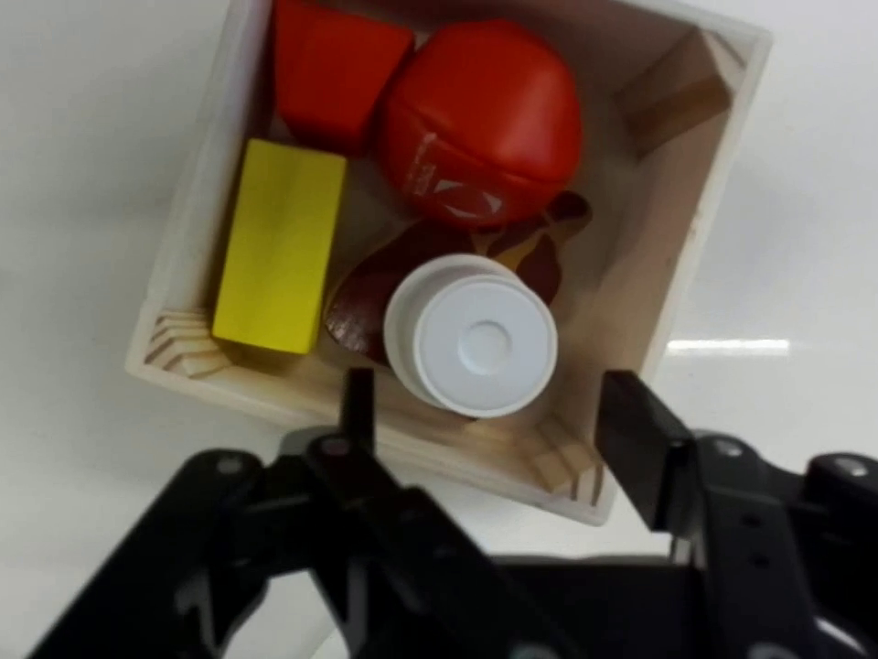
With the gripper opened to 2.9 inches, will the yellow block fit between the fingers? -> Yes
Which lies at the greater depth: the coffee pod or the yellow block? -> The yellow block
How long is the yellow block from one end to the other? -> 2.4 inches
